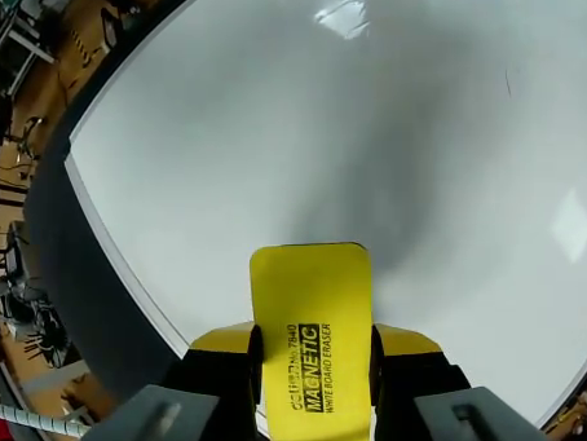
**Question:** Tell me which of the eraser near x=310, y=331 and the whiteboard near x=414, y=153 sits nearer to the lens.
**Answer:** The eraser

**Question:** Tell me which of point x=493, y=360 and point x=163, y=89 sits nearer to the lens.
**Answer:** Point x=493, y=360

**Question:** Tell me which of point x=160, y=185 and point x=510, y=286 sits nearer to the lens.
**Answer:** Point x=510, y=286

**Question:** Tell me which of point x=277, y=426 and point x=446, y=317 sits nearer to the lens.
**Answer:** Point x=277, y=426

